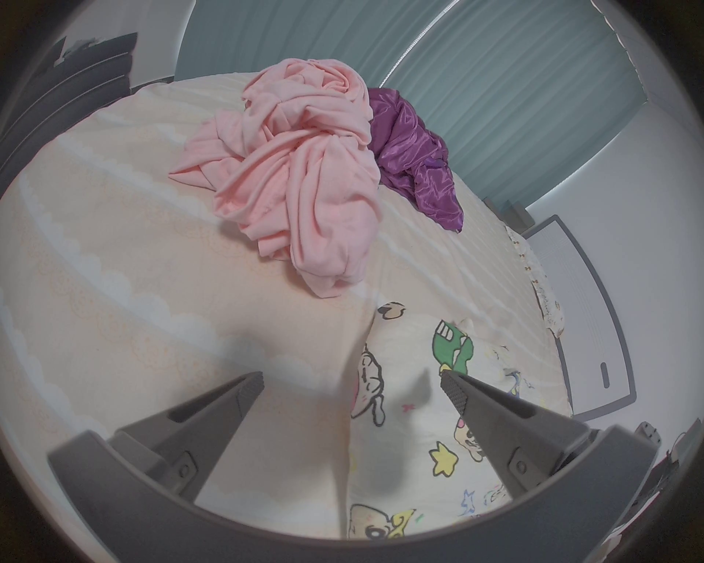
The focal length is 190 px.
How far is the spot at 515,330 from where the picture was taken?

13.3 inches

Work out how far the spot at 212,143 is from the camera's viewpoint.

4.6 inches

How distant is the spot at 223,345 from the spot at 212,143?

6.4 inches

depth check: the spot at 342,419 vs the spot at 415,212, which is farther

the spot at 415,212

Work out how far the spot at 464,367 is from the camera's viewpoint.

4.7 inches

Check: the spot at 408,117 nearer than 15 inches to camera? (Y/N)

Y

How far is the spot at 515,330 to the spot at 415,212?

13.8 inches

